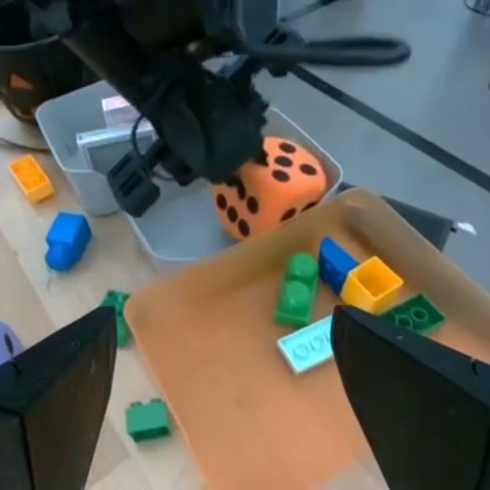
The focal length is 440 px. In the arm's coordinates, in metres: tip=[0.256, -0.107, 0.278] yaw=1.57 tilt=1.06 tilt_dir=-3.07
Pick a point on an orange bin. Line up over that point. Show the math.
Orange bin: pixel (289, 407)
Going straight down, the gripper lands: below the picture
Error right in the picture ≈ 0.045 m
Error up in the picture ≈ 0.075 m
Picture right, in the arm's axes = (cos(yaw), sin(yaw)) = (cos(1.57), sin(1.57)) = (0.001, 1.000)
Picture up, in the arm's axes = (-sin(yaw), cos(yaw)) = (-1.000, 0.001)
Move = error right * picture right + error up * picture up = 0.045 * (0.001, 1.000) + 0.075 * (-1.000, 0.001) = (-0.075, 0.045) m
New position = tip + move = (0.256, -0.107) + (-0.075, 0.045) = (0.181, -0.062) m
Distance to move = sqrt((-0.075)^2 + 0.045^2) = 0.087 m
Lined up before the move (within 0.02 m)? 0.087 >= 0.02, so no
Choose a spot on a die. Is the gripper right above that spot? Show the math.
Die: pixel (278, 184)
Going straight down, the gripper lands: below the picture
Error right in the picture ≈ 0.053 m
Error up in the picture ≈ 0.228 m
Picture right, in the arm's axes = (cos(yaw), sin(yaw)) = (cos(1.57), sin(1.57)) = (0.001, 1.000)
Picture up, in the arm's axes = (-sin(yaw), cos(yaw)) = (-1.000, 0.001)
Move = error right * picture right + error up * picture up = 0.053 * (0.001, 1.000) + 0.228 * (-1.000, 0.001) = (-0.228, 0.053) m
New position = tip + move = (0.256, -0.107) + (-0.228, 0.053) = (0.028, -0.054) m
Distance to move = sqrt((-0.228)^2 + 0.053^2) = 0.234 m
Lined up (within 0.02 m)? 0.234 >= 0.02, so no
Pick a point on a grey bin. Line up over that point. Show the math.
Grey bin: pixel (178, 238)
Going straight down, the gripper lands: below the picture
Error right in the picture ≈ -0.045 m
Error up in the picture ≈ 0.258 m
Picture right, in the arm's axes = (cos(yaw), sin(yaw)) = (cos(1.57), sin(1.57)) = (0.001, 1.000)
Picture up, in the arm's axes = (-sin(yaw), cos(yaw)) = (-1.000, 0.001)
Move = error right * picture right + error up * picture up = -0.045 * (0.001, 1.000) + 0.258 * (-1.000, 0.001) = (-0.258, -0.045) m
New position = tip + move = (0.256, -0.107) + (-0.258, -0.045) = (-0.002, -0.152) m
Distance to move = sqrt((-0.258)^2 + (-0.045)^2) = 0.262 m
Lined up before the move (within 0.02 m)? 0.262 >= 0.02, so no
